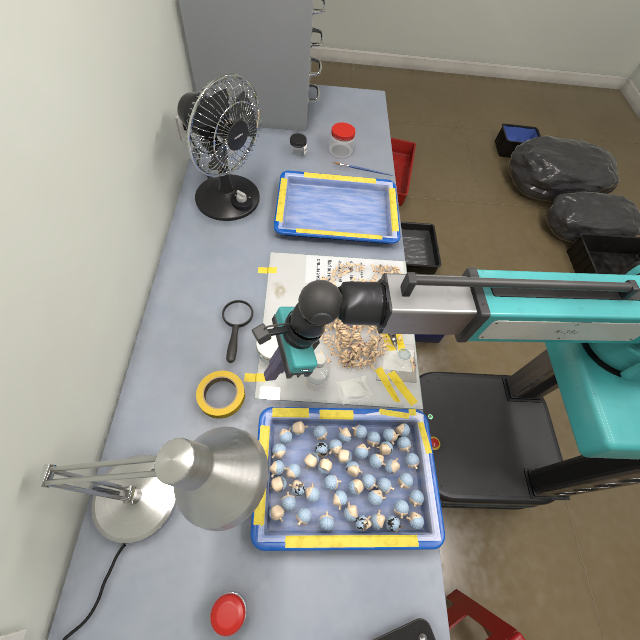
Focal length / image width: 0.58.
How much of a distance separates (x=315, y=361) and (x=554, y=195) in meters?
2.45

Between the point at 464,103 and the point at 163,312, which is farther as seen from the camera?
the point at 464,103

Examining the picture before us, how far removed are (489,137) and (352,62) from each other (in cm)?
133.2

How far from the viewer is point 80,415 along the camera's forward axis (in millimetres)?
773

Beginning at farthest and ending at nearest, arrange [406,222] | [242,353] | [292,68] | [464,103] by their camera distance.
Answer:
[464,103]
[406,222]
[292,68]
[242,353]

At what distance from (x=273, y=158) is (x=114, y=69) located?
0.64 metres

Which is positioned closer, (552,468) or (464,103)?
(552,468)

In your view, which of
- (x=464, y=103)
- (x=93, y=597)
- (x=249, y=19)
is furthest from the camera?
(x=464, y=103)

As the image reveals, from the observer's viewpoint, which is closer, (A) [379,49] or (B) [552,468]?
(B) [552,468]

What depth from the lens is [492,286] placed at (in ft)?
1.95

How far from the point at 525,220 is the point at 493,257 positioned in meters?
0.43

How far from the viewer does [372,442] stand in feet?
2.91

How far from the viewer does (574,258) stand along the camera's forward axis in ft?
7.38

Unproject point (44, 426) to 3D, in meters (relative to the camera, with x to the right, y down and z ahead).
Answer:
(-0.474, 0.183, 0.662)

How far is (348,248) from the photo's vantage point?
1.21 m

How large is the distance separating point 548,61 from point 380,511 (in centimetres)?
394.1

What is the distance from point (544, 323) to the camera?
62.2 cm

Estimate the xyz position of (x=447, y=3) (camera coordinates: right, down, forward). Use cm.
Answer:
(95.8, -237.7, 288.7)

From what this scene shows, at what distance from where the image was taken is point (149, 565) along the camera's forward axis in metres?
0.76

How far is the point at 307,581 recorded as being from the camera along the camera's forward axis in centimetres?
76.2

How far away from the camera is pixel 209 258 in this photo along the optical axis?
3.767 feet

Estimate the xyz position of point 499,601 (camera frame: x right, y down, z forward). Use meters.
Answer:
(0.654, 1.025, 1.400)

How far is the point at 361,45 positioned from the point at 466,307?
11.060 ft
